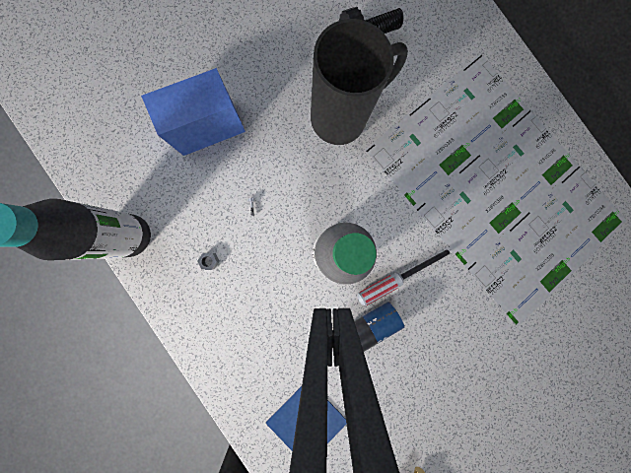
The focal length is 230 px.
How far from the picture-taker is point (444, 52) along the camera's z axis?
1.032 feet

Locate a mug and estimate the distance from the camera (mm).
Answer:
[350,69], 262 mm

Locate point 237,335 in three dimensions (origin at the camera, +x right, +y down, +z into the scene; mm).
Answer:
(-93, 118, 280)

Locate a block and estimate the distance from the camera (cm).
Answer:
(193, 112), 24.0 cm

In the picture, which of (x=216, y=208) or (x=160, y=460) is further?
(x=160, y=460)

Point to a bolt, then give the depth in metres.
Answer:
(251, 205), 0.283 metres

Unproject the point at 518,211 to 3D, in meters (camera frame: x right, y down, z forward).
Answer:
(0.264, -0.033, 0.306)

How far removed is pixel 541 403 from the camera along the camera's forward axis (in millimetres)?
293

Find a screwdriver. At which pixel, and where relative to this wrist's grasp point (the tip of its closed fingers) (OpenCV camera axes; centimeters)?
(393, 282), offset (8.4, 0.9, 15.6)

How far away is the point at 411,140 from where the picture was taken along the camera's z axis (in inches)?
12.00

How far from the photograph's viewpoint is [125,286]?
0.277 metres

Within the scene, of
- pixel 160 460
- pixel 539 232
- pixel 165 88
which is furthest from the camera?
pixel 160 460

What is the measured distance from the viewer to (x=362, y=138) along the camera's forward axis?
0.302 metres

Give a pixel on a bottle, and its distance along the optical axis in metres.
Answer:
[346,253], 0.168 metres

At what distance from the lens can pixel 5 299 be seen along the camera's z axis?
1042 millimetres

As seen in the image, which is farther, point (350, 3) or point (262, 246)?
point (350, 3)

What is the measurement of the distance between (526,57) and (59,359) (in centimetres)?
177.4

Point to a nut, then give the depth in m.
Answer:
(203, 263), 0.277 m

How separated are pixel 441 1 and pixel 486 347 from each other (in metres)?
0.460

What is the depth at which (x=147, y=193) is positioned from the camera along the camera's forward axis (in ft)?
0.933

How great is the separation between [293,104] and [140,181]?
0.211 metres

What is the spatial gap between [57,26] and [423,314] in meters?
0.578

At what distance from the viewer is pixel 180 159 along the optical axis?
0.947ft
